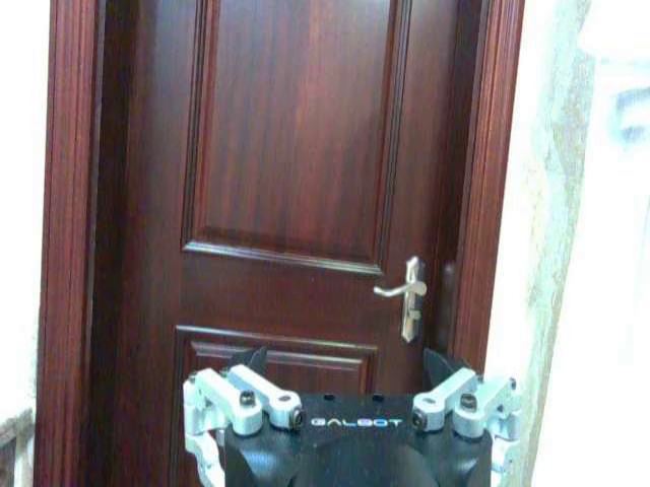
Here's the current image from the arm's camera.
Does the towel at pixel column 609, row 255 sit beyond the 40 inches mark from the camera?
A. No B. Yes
A
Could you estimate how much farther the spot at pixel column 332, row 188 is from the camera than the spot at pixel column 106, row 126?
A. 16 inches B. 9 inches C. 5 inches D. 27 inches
C
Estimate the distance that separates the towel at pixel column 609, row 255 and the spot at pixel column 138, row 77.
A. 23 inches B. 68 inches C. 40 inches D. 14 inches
C
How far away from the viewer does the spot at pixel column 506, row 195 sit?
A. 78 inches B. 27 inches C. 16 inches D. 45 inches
B
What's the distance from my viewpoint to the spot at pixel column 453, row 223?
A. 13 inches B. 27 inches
B
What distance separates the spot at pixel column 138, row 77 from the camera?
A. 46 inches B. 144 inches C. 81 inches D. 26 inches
D
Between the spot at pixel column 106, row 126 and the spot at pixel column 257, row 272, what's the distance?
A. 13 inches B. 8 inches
A
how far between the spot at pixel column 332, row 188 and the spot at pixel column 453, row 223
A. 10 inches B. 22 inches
A
